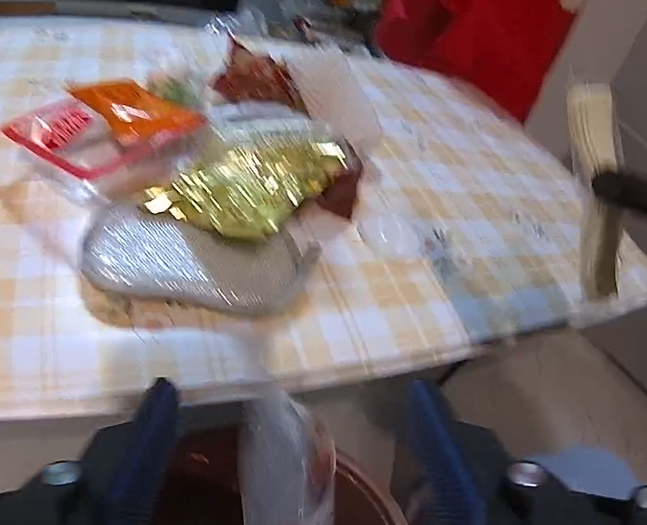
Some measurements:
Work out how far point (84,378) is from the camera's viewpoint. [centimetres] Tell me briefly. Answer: Point (84,378) has a depth from the camera of 23.9 cm.
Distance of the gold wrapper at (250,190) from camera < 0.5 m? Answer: Yes
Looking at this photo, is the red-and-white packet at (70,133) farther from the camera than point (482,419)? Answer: No
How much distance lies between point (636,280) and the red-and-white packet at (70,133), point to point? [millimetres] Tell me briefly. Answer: The Euclidean distance from point (636,280) to the red-and-white packet at (70,133) measures 734 mm.
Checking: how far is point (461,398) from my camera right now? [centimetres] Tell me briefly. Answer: The range from the camera to point (461,398) is 95.7 cm.
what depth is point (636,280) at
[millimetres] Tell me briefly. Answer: The distance from the camera to point (636,280) is 576 mm.
